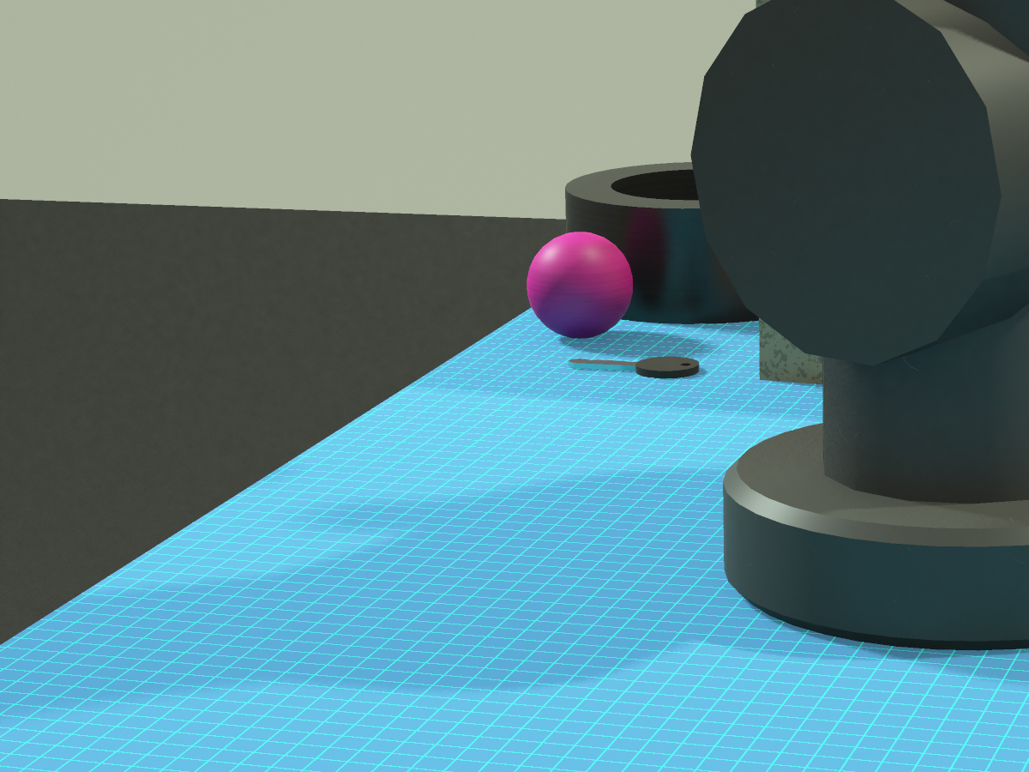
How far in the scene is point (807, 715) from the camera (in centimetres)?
80.9

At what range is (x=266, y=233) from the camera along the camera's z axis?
6085 mm

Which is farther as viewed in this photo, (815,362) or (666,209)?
(666,209)

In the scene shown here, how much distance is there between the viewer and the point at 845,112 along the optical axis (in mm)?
845

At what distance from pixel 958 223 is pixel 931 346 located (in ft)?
0.169

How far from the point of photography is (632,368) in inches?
46.91

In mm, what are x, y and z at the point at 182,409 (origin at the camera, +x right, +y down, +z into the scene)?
(-503, 36, 4701)

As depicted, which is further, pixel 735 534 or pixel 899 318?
pixel 735 534

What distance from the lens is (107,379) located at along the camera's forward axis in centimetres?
490.8

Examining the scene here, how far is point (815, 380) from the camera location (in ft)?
3.820

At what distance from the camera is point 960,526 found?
851 millimetres

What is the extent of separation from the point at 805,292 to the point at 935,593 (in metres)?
0.091

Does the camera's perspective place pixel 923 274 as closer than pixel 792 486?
Yes

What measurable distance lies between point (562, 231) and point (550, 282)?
4.801 m

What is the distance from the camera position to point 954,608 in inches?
33.50

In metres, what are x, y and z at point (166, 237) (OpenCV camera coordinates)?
(-0.681, -0.292, 6.079)

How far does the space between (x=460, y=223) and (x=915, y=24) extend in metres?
5.320
